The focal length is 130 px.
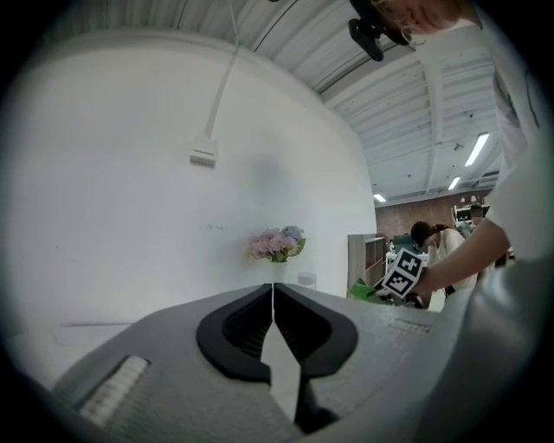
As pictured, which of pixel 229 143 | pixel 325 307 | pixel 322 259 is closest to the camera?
pixel 325 307

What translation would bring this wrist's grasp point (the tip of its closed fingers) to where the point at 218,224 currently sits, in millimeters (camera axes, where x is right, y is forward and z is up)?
(-197, 321, 36)

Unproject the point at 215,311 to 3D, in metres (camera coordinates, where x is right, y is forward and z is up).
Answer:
(-0.033, 0.062, -0.053)

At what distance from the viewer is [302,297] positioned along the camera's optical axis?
8.2cm

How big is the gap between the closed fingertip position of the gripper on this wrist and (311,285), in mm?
371

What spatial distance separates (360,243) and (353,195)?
495 millimetres

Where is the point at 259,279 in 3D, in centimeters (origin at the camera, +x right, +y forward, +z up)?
(-5.6, 49.1, -24.1)

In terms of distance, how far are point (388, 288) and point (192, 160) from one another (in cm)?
67.7

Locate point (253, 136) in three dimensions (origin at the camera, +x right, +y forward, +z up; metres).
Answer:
(-0.094, 0.548, 0.390)

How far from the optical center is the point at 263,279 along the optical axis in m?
0.502

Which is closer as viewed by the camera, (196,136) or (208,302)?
(208,302)

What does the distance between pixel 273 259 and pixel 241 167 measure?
374 millimetres

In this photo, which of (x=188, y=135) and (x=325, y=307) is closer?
(x=325, y=307)

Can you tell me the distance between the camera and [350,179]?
1.127 m

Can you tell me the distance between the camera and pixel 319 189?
0.792m

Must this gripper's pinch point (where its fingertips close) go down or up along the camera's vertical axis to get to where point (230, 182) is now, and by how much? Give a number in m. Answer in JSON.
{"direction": "up", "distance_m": 0.195}

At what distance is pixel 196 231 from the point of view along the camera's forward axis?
0.386m

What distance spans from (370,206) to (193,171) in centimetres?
183.4

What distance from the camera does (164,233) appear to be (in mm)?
329

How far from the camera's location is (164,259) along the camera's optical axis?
0.319 meters

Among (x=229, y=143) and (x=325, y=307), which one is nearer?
(x=325, y=307)

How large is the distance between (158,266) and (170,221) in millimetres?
143

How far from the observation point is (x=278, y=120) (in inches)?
25.95

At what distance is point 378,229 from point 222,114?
6.547m

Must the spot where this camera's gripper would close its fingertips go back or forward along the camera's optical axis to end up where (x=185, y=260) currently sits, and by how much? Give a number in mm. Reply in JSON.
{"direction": "forward", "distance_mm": 246}

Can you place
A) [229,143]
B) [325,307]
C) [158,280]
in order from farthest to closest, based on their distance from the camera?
[229,143] > [158,280] > [325,307]

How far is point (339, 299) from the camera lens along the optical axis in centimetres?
7.5
